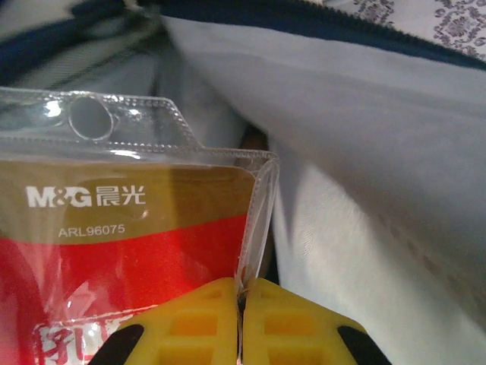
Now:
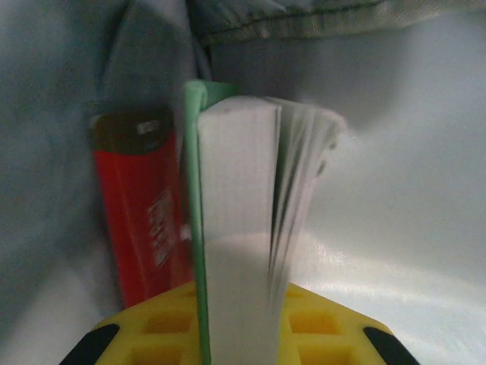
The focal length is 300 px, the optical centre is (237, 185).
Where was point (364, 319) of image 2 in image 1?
on the gripper
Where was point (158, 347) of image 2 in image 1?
on the gripper
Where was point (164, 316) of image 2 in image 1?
on the gripper
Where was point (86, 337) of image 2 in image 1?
on the gripper
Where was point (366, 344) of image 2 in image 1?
on the gripper
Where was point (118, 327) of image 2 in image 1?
on the gripper
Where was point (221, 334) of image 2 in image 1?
moved
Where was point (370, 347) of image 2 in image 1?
on the gripper
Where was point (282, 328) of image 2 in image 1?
on the gripper
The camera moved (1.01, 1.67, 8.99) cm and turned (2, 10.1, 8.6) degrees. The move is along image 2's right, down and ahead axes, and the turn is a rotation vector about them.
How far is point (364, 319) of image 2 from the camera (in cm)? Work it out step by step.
Match in image 1: it moves with the camera, so can't triangulate
Estimated depth ≈ 6.6 cm
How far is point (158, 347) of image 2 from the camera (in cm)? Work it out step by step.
Match in image 1: it moves with the camera, so can't triangulate
Estimated depth ≈ 5.8 cm
